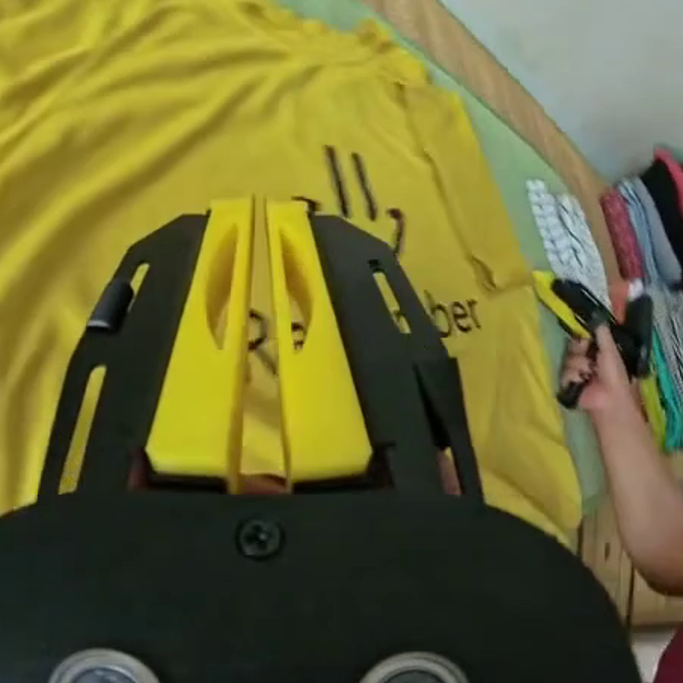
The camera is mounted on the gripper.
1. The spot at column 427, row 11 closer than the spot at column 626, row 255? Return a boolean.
true
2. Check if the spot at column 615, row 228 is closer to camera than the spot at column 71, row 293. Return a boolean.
false
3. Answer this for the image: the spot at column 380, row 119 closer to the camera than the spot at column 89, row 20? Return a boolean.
false
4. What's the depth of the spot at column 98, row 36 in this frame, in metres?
0.373m or so.
